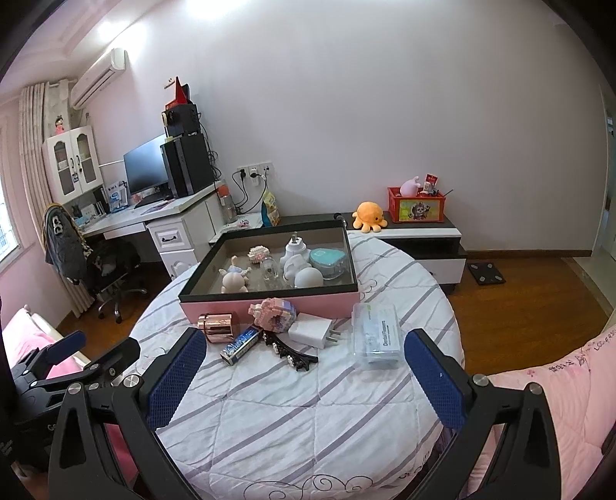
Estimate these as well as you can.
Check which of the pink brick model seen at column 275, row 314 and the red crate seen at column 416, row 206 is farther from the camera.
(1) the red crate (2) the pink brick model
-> 1
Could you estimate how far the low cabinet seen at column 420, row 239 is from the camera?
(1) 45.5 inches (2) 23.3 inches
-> 1
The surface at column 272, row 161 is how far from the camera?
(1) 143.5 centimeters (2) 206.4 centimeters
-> 1
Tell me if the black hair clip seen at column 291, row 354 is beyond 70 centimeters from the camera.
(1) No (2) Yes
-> 1
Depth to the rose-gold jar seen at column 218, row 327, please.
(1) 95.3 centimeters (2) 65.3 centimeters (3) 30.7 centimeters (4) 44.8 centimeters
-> 3
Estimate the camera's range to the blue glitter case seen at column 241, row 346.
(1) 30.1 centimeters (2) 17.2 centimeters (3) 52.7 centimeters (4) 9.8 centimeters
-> 1
